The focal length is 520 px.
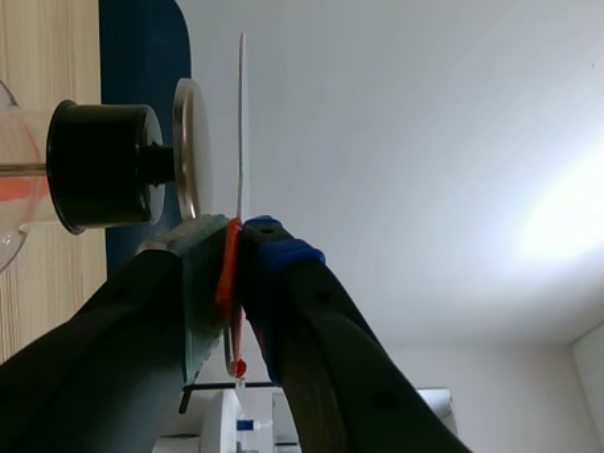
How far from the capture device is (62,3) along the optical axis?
0.432m

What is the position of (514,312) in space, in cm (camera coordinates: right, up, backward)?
(96.3, -38.9, -236.5)

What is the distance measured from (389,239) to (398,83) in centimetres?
70.8

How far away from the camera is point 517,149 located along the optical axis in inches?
56.22

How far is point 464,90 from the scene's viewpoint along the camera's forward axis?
1.238m

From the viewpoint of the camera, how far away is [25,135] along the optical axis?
0.137m

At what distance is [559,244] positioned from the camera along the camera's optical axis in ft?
6.117

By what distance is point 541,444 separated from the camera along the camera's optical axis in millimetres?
2521

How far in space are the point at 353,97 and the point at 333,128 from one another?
4.68 inches

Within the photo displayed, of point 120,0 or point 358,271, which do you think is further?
point 358,271

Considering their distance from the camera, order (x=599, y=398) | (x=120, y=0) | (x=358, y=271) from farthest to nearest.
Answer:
(x=599, y=398) > (x=358, y=271) > (x=120, y=0)

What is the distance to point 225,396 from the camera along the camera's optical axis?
2177 millimetres

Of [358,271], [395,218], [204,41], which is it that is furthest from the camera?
[358,271]

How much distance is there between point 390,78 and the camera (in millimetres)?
1196

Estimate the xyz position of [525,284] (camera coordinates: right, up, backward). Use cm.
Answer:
(91.0, -23.7, -212.9)

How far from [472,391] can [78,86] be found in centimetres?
261.5

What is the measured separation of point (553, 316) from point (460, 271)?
0.725 meters

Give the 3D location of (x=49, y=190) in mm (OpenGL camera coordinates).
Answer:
(-69, 10, -138)

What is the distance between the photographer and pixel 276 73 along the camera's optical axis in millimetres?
1172

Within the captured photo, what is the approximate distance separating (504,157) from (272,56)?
73.0cm

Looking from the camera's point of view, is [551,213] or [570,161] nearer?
[570,161]

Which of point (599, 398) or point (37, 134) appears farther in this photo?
point (599, 398)

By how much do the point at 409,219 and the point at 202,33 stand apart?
0.925 meters
